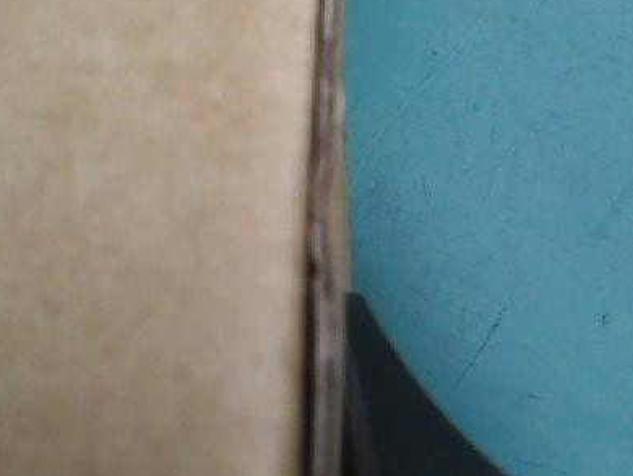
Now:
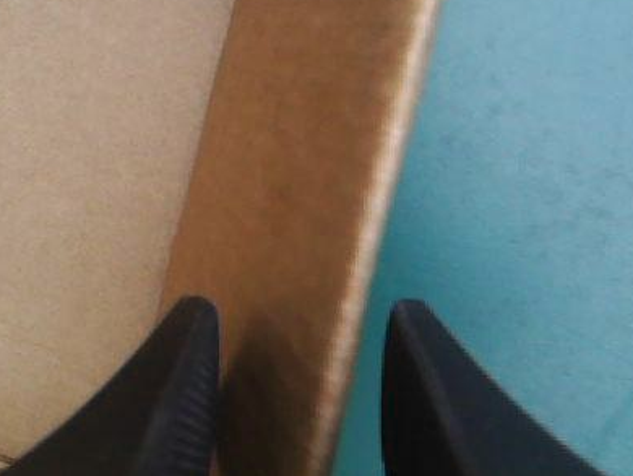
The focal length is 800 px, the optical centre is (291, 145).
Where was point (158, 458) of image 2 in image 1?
on the gripper
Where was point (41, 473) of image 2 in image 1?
on the gripper
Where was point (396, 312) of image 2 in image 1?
on the gripper
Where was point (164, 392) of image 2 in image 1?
on the gripper
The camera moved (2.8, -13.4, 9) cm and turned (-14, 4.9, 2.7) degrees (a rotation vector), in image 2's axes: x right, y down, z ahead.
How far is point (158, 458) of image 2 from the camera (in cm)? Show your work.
Same point in image 1: it moves with the camera, so can't triangulate
Estimated depth ≈ 7.8 cm
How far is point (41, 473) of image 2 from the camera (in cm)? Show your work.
Same point in image 1: it moves with the camera, so can't triangulate
Estimated depth ≈ 7.4 cm
